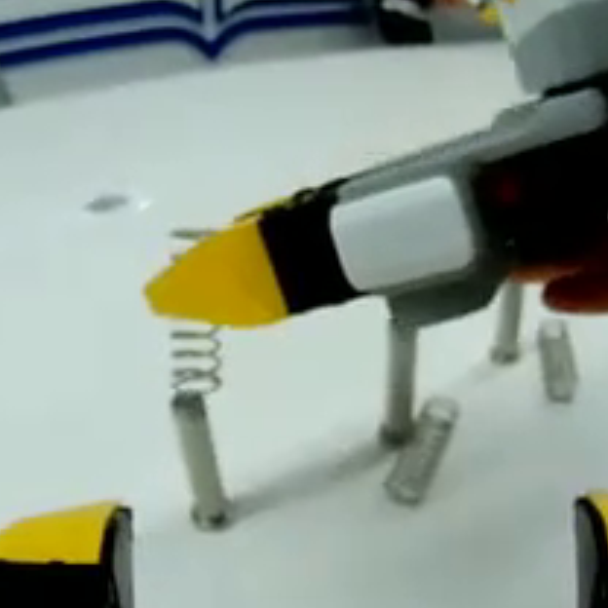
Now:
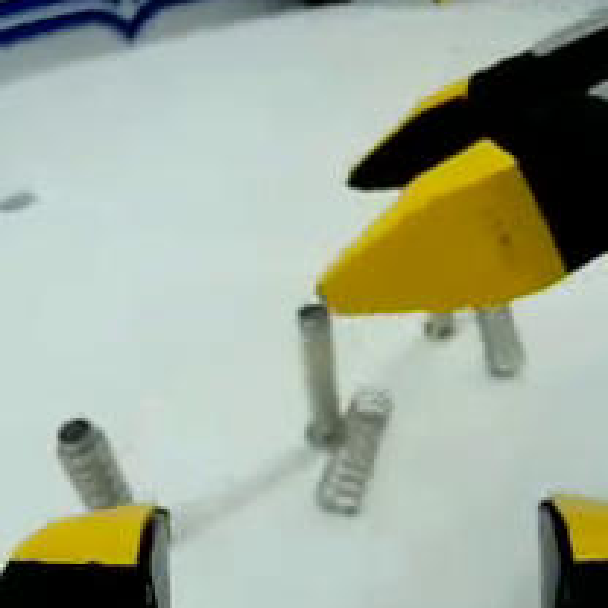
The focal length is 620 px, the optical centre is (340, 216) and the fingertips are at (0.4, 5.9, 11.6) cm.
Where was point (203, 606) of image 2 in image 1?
[269, 585]
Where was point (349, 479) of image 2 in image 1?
[415, 475]
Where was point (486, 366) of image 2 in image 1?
[544, 389]
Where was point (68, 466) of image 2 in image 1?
[181, 428]
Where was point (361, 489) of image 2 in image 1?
[425, 484]
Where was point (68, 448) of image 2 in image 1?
[182, 413]
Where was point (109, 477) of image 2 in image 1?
[208, 446]
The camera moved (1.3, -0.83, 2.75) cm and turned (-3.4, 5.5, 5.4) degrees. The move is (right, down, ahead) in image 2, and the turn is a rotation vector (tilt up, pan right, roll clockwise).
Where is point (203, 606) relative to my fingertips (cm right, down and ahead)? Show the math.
In image 1: (269, 585)
Lens distortion: too large to triangulate
Depth ≈ 16.0 cm
Right of the camera ≈ -4.2 cm
Down from the camera ≈ 12.0 cm
Offset = (right, down, depth) - fingertips = (-4.2, 12.0, 16.0) - (0.4, 5.9, 11.6) = (-4.6, 6.1, 4.4) cm
Would the fingertips close on that exact spot? no
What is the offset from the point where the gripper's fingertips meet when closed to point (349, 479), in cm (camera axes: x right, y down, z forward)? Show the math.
In image 1: (415, 475)
Lens distortion: large, but it mostly cancels out here
Corrected for the turn = (415, 475) rotated by (3.4, -5.5, -5.4) degrees = (376, 426)
Disparity in y = 426 - 479 = -53 px
Pixels from centre = 426 - 216 = 210 px
Depth = (focal length × move down - pixels from centre × move ahead) / disparity = (620 × (-0.83) - 210 × 2.75) / (-53) = (-514.6 - 577.5) / (-53) = -1092.1 / (-53) = 20.6 cm
Right of the camera ≈ 0.3 cm
Down from the camera ≈ 9.3 cm
Offset = (right, down, depth) - fingertips = (0.3, 9.3, 20.6) - (0.4, 5.9, 11.6) = (-0.1, 3.4, 9.0) cm
Would the fingertips close on that exact spot? no
